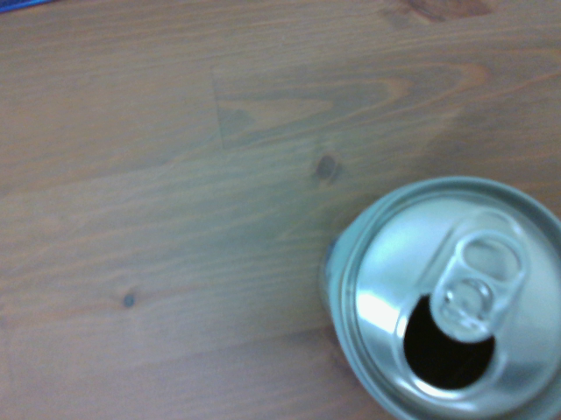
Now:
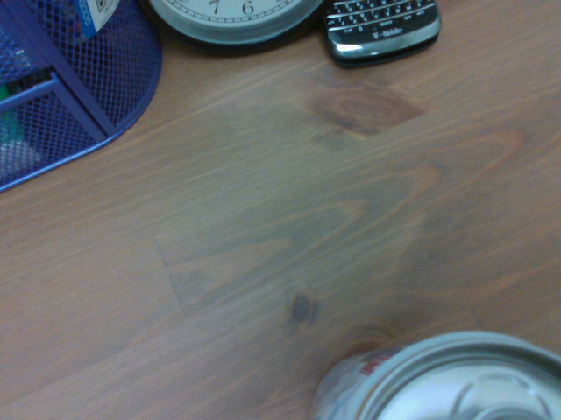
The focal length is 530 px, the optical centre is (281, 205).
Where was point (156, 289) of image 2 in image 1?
[203, 118]
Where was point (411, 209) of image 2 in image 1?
[451, 102]
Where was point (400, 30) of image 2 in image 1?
out of view
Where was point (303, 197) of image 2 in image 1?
[354, 67]
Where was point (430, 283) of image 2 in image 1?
[447, 173]
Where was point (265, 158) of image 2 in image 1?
[327, 21]
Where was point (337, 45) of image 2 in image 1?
out of view
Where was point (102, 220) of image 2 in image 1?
[166, 43]
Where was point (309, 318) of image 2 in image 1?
[331, 176]
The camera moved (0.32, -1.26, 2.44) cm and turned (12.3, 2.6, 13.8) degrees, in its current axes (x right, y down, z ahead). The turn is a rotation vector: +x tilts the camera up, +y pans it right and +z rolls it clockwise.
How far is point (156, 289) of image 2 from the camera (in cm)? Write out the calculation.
Match in image 1: (203, 118)
Lens distortion: small
With the camera's turn undone = (203, 118) rotated by (-12.3, -2.6, -13.8) degrees = (174, 255)
Disparity in y = 255 - 289 = -34 px
Pixels from centre = 255 - 205 = 50 px
Depth = (focal length * move down - pixels from centre * move ahead) / disparity = (530 * (-1.26) - 50 * 2.44) / (-34) = (-667.8 - 122) / (-34) = -789.8 / (-34) = 23.2 cm
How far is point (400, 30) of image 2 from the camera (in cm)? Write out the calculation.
Match in image 1: out of view, so can't triangulate
Depth ~ 25.9 cm
